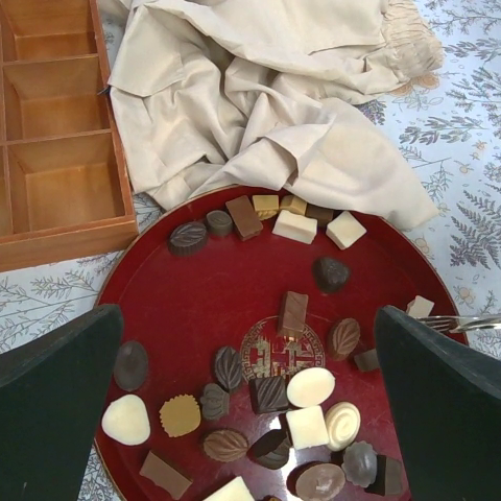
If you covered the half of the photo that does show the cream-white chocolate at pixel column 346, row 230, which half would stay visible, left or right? left
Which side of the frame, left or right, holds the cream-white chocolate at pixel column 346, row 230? right
